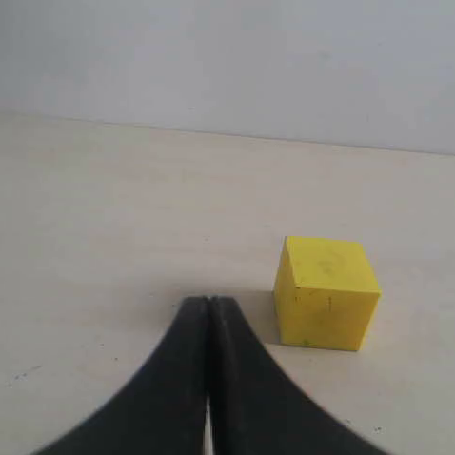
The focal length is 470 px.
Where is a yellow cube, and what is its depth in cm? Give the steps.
Location: (326, 292)
Edge pixels: (321, 349), (333, 240)
Size in pixels = sqrt((333 - 321)^2 + (349 - 240)^2) = 110 px
True size: about 8.4 cm
Distance = focal length * true size / size in pixels = 470 * 8.4 / 110 = 35.9 cm
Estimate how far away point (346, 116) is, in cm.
63.1
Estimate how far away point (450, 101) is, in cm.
60.9
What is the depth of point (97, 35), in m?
0.590
